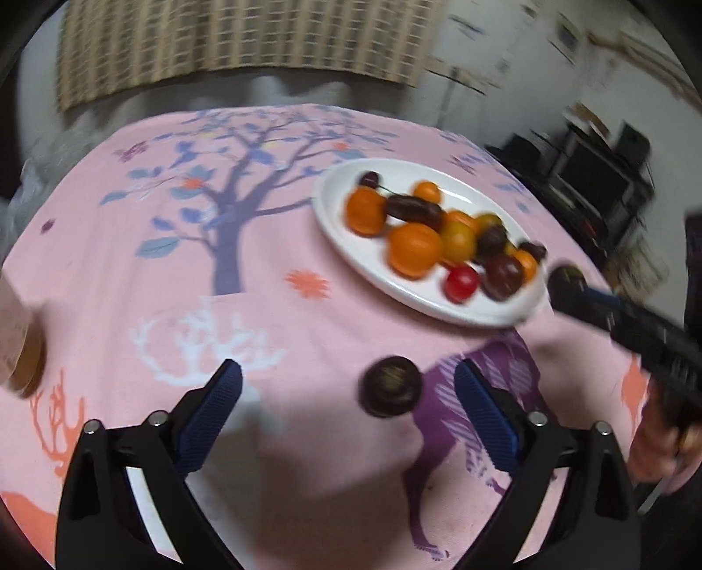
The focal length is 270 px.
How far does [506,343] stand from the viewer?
0.196 metres

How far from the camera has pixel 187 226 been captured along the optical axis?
210mm

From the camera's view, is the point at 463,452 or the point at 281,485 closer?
the point at 281,485

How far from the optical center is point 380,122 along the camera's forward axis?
0.531 meters

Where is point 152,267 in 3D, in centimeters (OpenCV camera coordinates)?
(-15.5, -1.7, 17.3)

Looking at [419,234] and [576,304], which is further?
[419,234]

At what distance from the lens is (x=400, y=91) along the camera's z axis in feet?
2.826

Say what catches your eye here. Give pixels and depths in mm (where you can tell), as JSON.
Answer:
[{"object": "dark round fruit", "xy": [391, 386], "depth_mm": 137}, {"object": "plate", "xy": [338, 219]}]

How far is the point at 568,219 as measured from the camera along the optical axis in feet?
2.480

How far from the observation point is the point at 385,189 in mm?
295

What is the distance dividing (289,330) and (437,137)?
60.5 cm

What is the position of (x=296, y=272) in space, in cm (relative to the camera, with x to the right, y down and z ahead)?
(-3.8, -1.3, 20.0)

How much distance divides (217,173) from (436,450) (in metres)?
0.342

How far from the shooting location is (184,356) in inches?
5.50

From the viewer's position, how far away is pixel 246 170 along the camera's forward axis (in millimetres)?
288

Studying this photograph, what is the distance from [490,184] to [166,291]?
0.518m

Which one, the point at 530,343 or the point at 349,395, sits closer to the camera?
the point at 349,395

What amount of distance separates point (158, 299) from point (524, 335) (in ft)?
0.996
